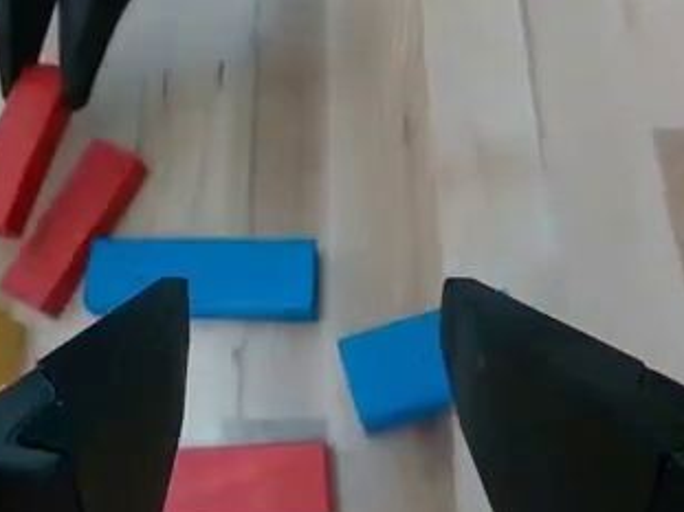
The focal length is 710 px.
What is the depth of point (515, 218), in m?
0.280
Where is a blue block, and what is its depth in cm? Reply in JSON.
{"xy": [251, 277], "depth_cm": 27.1}
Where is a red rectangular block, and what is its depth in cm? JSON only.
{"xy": [260, 482], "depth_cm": 23.9}
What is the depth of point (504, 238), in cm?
27.7
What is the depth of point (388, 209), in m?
0.290
